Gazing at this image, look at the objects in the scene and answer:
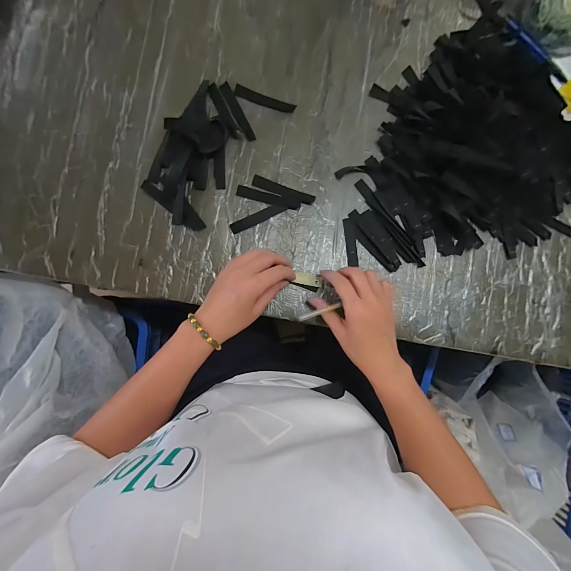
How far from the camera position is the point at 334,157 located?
408mm

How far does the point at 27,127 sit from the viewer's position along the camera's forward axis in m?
0.39

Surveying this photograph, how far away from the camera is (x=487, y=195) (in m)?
0.39

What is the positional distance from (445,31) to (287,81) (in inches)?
10.05

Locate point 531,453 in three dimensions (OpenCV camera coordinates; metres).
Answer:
(0.468, 0.319, 0.530)

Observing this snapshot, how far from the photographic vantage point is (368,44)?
42.0cm

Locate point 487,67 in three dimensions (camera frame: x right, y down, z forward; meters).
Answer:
(0.297, -0.320, 0.409)

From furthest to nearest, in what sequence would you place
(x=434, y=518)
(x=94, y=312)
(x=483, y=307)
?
(x=94, y=312)
(x=483, y=307)
(x=434, y=518)

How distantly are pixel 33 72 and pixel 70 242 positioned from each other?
0.816 ft

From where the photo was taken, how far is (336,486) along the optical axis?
0.19 metres

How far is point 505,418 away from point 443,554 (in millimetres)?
573

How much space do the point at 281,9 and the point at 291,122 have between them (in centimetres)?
16.9

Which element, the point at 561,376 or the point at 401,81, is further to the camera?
the point at 561,376

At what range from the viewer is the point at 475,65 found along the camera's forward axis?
41.0cm

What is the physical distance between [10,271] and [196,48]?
405 mm

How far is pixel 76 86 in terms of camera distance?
39.0 centimetres

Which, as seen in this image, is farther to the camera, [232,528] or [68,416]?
[68,416]

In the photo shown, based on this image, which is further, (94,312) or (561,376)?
(561,376)

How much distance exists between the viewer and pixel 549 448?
0.54 m

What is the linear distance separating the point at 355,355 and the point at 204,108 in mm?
397

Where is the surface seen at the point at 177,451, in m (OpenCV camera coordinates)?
(-0.076, 0.116, 0.195)

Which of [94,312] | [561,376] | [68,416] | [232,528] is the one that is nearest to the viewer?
[232,528]

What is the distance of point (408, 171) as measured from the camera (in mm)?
390
